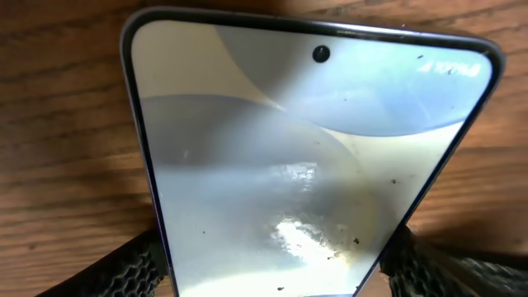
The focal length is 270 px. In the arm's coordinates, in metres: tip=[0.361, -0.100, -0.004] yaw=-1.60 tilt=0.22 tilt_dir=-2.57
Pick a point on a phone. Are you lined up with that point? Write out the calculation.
Phone: at (305, 115)
Where the gripper would land: (262, 243)
Gap right in the picture ≈ 0.009 m
Gap up in the picture ≈ 0.054 m
Picture right, in the arm's axes = (cos(yaw), sin(yaw)) = (cos(-1.60), sin(-1.60)) = (-0.029, -1.000)
Picture up, in the arm's axes = (-sin(yaw), cos(yaw)) = (1.000, -0.029)
Move = gap right × picture right + gap up × picture up = 0.009 × (-0.029, -1.000) + 0.054 × (1.000, -0.029) = (0.054, -0.011) m
Target = tip + move = (0.361, -0.100) + (0.054, -0.011) = (0.415, -0.111) m
Length of the move = √(0.054² + (-0.011)²) = 0.055 m
Lined up (within 0.02 m)? 0.055 ≥ 0.02, so no
